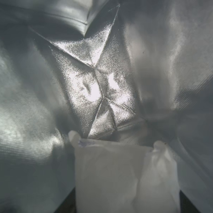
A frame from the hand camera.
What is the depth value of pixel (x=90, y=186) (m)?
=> 0.06 m.
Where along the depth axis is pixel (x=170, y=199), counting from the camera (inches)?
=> 2 in.
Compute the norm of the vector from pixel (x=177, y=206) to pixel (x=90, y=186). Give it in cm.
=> 5 cm.
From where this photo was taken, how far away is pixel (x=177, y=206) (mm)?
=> 56 mm.
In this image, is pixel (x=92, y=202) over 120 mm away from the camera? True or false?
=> False.
